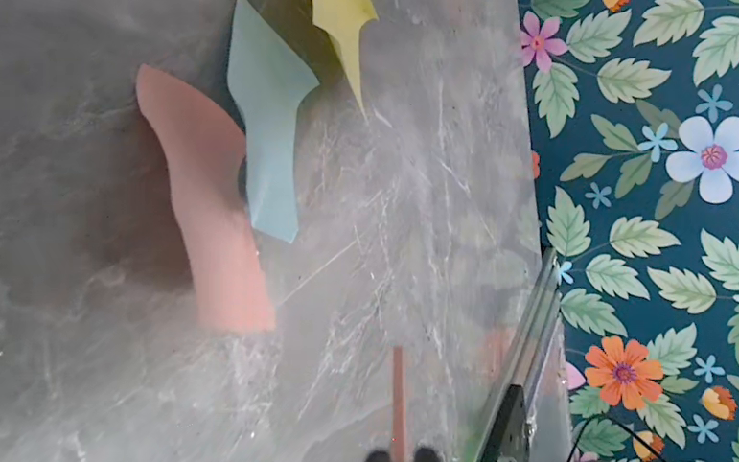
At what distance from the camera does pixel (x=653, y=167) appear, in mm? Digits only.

683

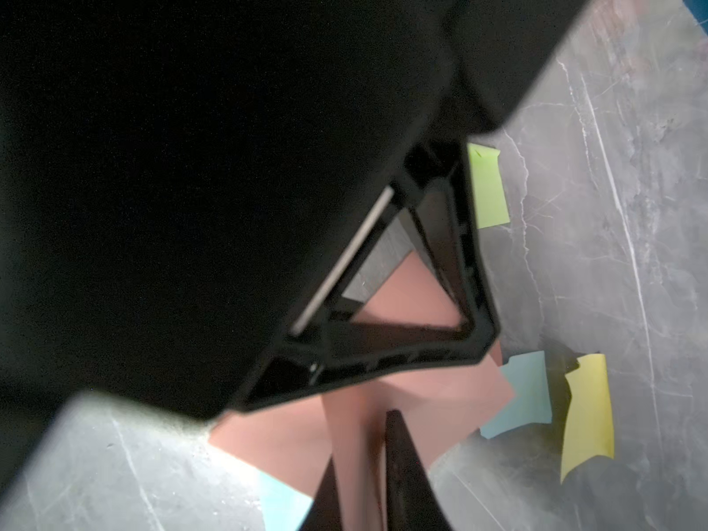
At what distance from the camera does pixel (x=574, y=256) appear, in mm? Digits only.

250

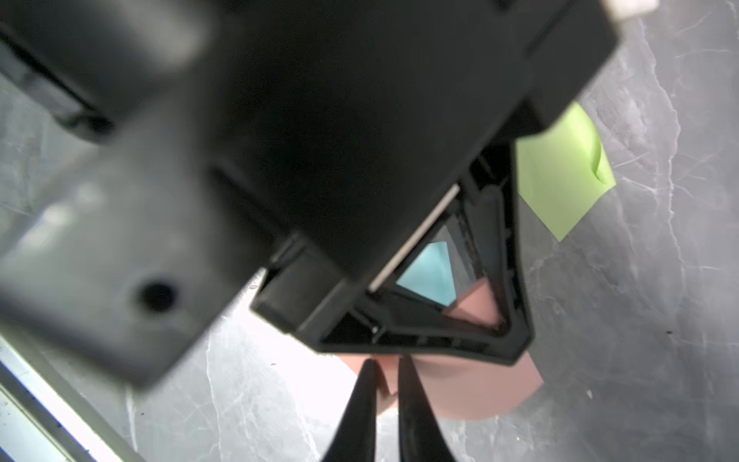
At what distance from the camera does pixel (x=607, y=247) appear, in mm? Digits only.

192

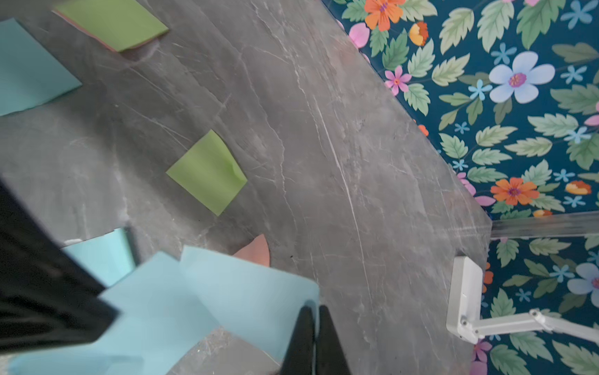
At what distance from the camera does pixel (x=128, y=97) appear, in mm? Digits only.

273

